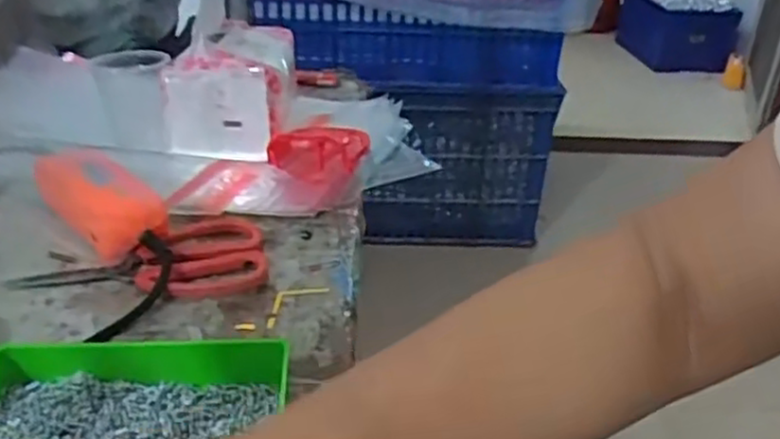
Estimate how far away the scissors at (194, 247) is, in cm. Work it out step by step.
Edge pixels: (3, 281), (264, 252)
Physical size across the view ≈ 18.2 cm
Size in the image = √((264 − 3)² + (281 − 252)²) = 263 px
Focal length ≈ 750 px
Distance = focal length × physical size / size in the image = 750 × 18.2 / 263 = 51.9 cm
